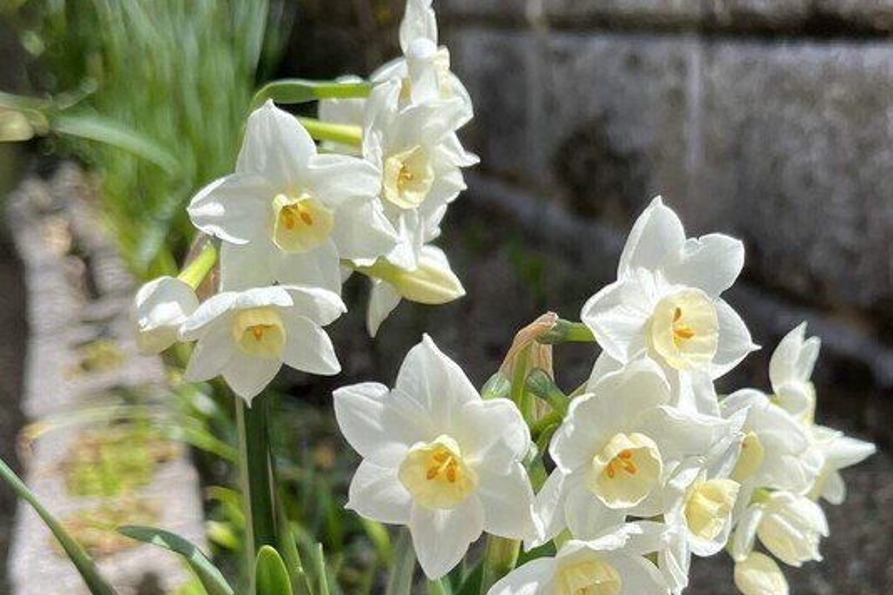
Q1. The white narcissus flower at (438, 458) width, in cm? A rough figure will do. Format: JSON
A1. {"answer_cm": 4}

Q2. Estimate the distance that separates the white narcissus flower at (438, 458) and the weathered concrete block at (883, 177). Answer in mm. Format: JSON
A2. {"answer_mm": 693}

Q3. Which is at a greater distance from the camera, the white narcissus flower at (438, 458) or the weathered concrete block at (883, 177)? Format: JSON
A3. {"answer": "weathered concrete block"}

